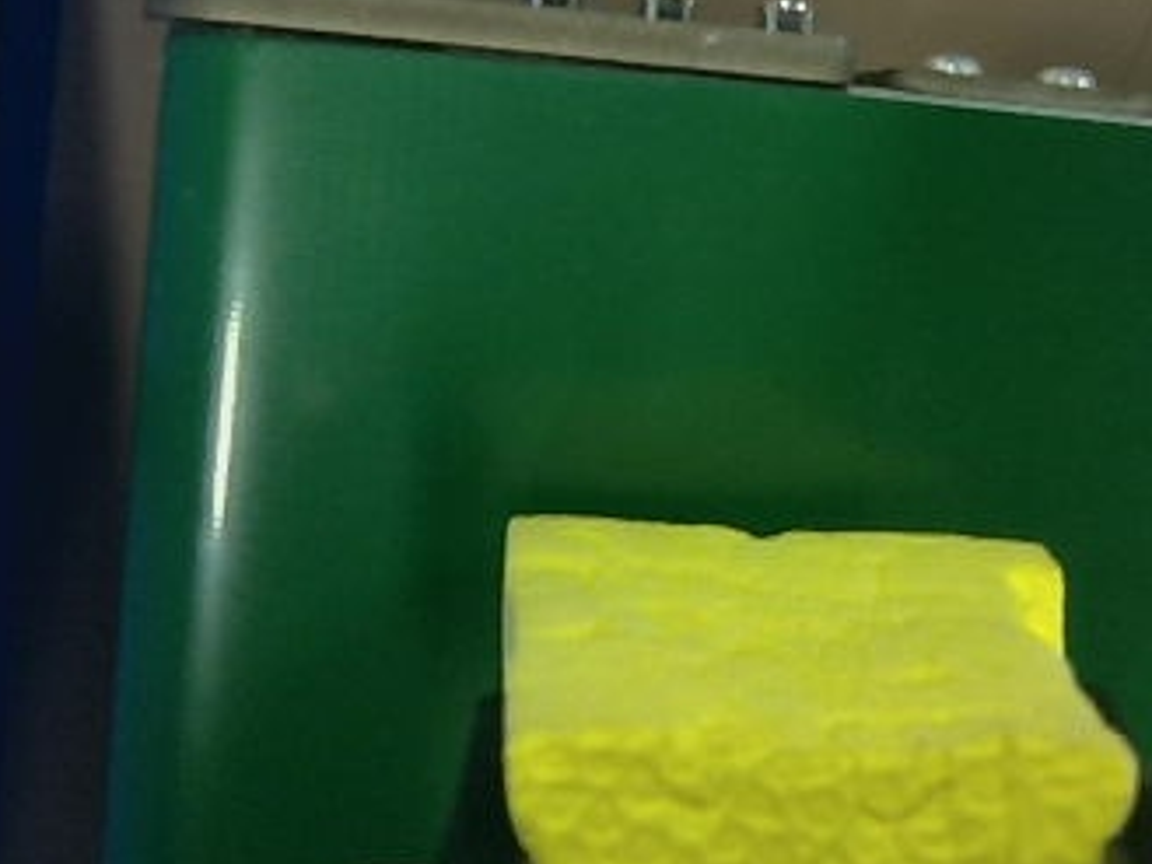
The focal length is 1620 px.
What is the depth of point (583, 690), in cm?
14.0
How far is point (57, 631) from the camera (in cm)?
25.3
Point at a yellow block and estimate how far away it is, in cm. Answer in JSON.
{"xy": [817, 788], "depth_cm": 13.1}
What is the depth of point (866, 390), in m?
0.19
